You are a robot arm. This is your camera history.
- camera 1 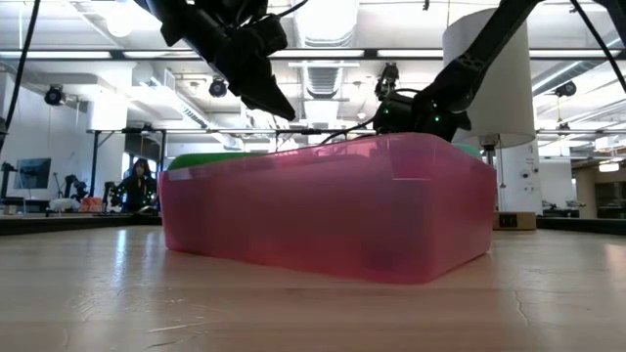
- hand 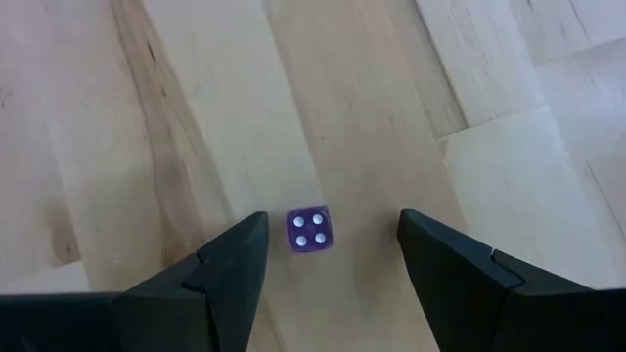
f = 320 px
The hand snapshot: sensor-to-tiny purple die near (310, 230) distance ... 10 centimetres
